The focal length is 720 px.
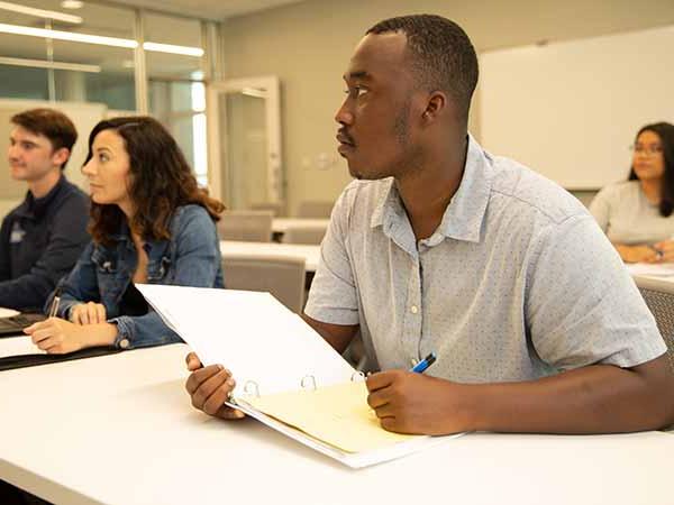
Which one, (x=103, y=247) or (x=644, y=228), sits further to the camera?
(x=644, y=228)

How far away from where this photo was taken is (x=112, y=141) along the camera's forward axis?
212 cm

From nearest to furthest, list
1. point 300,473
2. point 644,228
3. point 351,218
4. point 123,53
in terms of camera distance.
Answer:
point 300,473 < point 351,218 < point 644,228 < point 123,53

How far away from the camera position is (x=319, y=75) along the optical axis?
7.69 metres

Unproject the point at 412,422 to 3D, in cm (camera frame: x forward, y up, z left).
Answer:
(95, -22, -10)

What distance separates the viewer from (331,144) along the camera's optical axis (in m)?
7.67

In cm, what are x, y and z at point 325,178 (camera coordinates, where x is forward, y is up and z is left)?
(778, 80, 13)

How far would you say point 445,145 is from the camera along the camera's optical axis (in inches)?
49.1

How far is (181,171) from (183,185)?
0.05m

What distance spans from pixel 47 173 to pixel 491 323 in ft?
7.43

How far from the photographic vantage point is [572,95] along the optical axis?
605 cm

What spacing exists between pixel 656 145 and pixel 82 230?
288 centimetres

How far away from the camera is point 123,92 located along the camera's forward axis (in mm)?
7621

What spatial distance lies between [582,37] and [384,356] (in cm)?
539

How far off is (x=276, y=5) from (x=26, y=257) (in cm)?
575

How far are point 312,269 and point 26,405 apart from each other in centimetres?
166

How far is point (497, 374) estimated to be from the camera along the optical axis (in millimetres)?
1217

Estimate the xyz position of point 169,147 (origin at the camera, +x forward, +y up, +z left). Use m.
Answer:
(2.18, 0.32, 0.51)

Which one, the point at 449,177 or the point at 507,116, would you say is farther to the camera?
the point at 507,116

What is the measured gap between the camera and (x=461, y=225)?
1204 mm

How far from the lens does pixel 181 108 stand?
27.3ft

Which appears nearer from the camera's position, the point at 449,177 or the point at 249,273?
the point at 449,177

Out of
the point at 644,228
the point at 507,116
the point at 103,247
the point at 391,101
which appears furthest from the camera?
the point at 507,116
